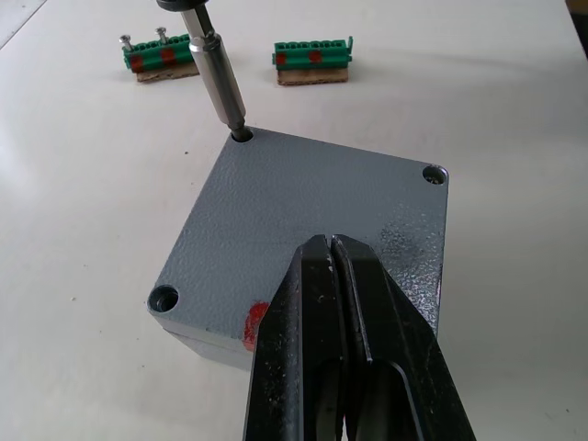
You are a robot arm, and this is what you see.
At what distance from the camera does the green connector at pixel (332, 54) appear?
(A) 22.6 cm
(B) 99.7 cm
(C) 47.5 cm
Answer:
A
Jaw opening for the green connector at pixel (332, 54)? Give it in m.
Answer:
0.016 m
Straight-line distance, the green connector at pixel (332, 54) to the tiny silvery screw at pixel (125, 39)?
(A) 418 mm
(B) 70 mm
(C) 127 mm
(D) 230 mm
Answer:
C
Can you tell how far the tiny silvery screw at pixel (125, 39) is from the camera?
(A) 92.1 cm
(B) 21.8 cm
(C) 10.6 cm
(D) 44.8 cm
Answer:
B
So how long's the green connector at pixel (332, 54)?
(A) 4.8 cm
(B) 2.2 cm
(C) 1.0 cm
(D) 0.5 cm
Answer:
A
